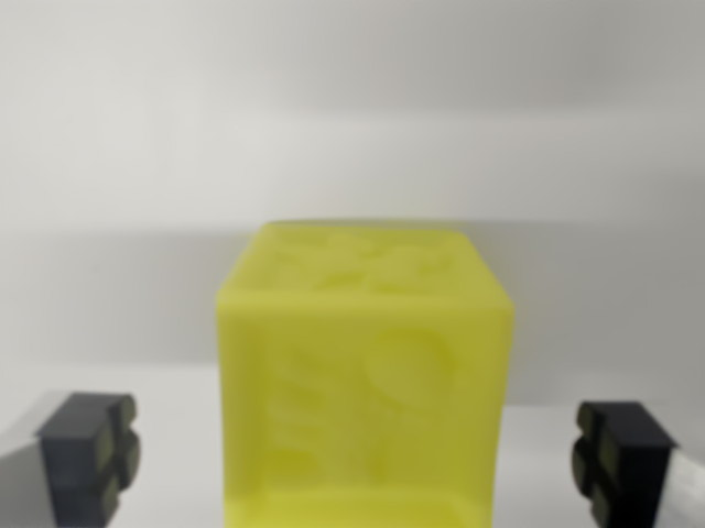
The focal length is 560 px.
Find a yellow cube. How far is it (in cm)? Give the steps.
Position in the image: (366, 336)
Edges: (221, 375), (506, 375)
Size in pixels = 506 − 221 = 285 px
True size ≈ 5.5 cm
Distance from the camera = focal length × true size / size in pixels = 560 × 5.5 / 285 = 10.8 cm
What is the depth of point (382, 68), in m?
0.139
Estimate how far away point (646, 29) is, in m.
0.136
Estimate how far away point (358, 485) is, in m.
0.114
